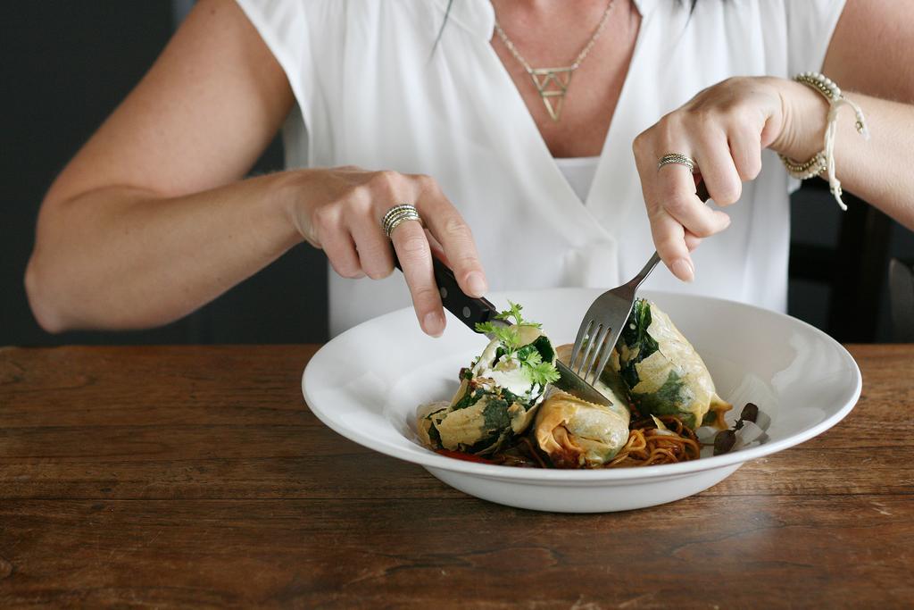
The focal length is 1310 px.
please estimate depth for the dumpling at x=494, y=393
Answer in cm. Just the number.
63.2

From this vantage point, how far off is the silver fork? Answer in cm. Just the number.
69.6

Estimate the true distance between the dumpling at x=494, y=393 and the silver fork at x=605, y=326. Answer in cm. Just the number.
9.4

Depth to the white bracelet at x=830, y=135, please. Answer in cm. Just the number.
77.2

